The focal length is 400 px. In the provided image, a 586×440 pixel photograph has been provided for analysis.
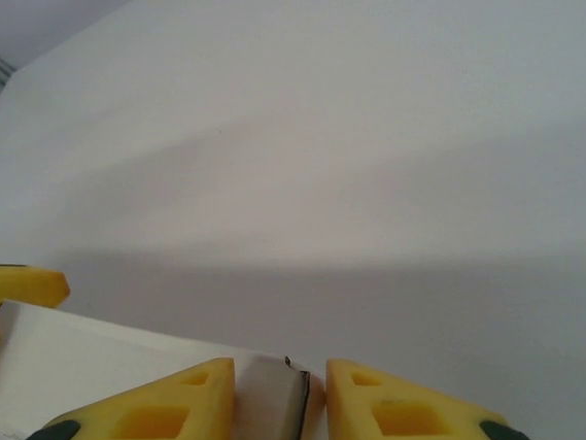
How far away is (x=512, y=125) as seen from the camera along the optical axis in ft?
0.650

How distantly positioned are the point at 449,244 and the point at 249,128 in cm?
17.2

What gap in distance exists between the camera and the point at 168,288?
26.2cm

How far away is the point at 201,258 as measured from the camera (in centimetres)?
26.0

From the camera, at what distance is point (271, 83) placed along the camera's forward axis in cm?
30.9

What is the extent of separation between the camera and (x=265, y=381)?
0.091m

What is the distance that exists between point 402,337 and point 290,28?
0.866 feet

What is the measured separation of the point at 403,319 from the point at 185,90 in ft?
0.954

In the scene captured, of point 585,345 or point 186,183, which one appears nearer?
point 585,345

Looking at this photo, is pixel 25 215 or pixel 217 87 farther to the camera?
pixel 25 215

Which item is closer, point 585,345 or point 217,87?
point 585,345

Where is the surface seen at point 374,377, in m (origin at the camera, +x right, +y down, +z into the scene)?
(0.016, 0.032, 0.082)

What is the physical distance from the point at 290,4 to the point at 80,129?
0.272 m

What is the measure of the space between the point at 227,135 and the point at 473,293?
0.684 ft

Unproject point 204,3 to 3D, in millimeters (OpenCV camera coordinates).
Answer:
(-97, -236, 435)

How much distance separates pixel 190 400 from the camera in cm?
7.0

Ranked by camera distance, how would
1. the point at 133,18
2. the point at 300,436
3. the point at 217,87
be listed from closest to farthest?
the point at 300,436, the point at 217,87, the point at 133,18

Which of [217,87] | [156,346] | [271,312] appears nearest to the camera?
[156,346]

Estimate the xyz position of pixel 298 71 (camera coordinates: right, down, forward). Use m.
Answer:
(0.004, -0.110, 0.299)

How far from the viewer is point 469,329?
166 mm

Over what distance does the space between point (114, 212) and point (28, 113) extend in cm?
35.5

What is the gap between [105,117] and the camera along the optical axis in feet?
1.403

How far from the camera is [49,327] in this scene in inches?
5.45
